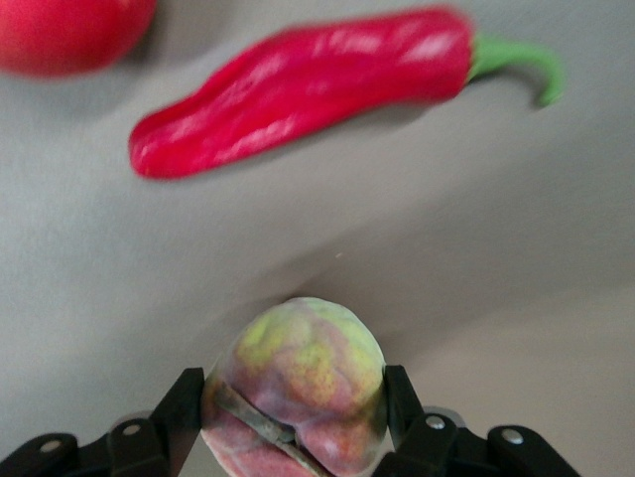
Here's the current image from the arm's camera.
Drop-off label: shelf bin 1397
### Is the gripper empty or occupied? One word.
Occupied

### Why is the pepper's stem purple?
The pepper's stem is actually green, not purple.

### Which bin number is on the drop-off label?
The drop-off label says bin 1397.

### How far does the pinkish-orange fruit at (x=298, y=388) lie from the point of view of this shot, in mm? Roughly is fine. Say it as you would aloud.
one hundred twenty-six millimetres

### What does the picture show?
A black gripper is around a mottled, peach-like fruit on a grey surface, with a long pepper and part of a round red object nearby.

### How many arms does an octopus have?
An octopus has eight arms.

### The chili at (x=308, y=84) — depth, in mm? Roughly is fine. Say it as you would aloud.
one hundred twenty-five millimetres

